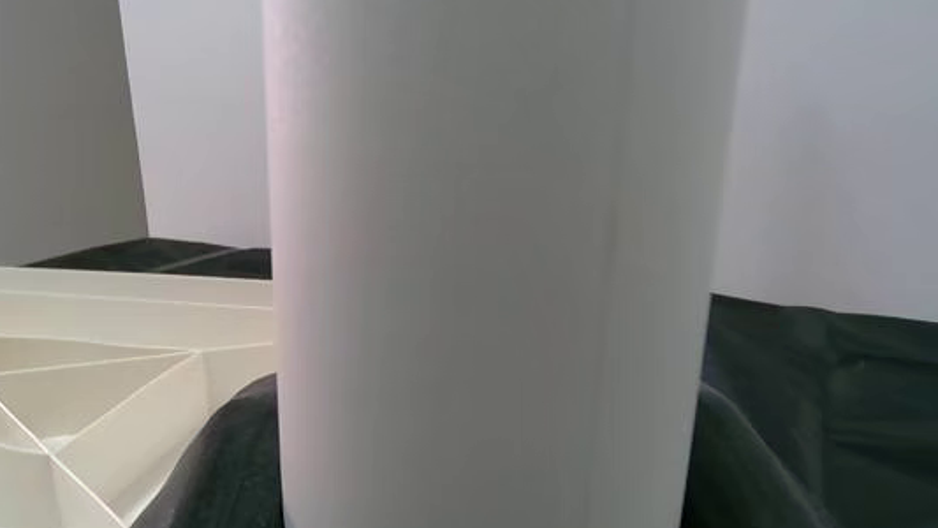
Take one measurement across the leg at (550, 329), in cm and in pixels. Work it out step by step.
True span ≈ 3.5 cm
Opposite edges: (278, 329), (704, 329)
Apparent span = 704 - 278 = 426 px
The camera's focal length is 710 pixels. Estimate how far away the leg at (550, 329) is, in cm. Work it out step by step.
Depth = focal length * true span / apparent span = 710 * 3.5 / 426 = 5.8 cm
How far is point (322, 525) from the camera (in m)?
0.06
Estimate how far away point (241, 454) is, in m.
0.07
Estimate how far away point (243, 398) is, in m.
0.07
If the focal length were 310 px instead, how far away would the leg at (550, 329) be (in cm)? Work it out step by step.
Depth = focal length * true span / apparent span = 310 * 3.5 / 426 = 2.5 cm
